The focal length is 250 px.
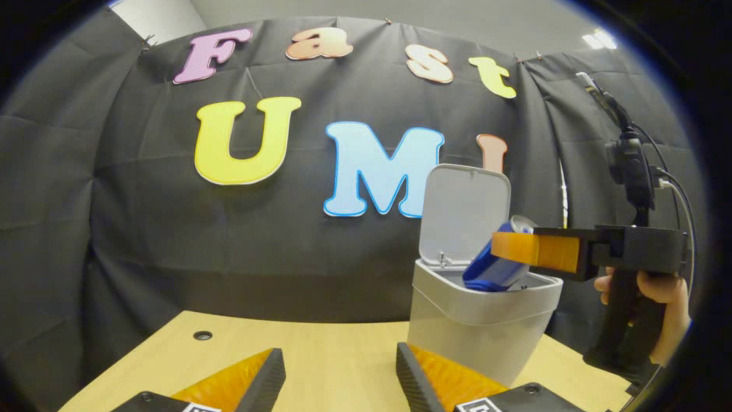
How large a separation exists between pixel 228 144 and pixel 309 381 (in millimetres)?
750

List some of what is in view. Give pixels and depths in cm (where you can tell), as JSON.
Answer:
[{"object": "can", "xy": [491, 263]}, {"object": "bin", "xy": [481, 327], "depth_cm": 25.7}]

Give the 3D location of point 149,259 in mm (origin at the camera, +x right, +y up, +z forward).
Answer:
(-710, -173, 574)

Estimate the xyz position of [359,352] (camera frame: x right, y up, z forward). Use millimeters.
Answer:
(-6, -427, 543)

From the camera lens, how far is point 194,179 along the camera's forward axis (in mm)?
630

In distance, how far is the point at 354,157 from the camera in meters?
0.76

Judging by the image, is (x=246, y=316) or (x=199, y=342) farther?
(x=246, y=316)

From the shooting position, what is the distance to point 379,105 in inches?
31.55

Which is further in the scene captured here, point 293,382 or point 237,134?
point 237,134

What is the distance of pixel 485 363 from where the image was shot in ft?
0.83

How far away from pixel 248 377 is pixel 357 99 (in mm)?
864

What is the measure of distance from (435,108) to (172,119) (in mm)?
936

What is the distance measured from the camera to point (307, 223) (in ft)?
2.35

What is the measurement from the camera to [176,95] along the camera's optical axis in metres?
0.62

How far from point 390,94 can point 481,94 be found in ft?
1.55

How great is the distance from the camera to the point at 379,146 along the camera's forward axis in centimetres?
78.4

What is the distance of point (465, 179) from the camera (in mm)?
488
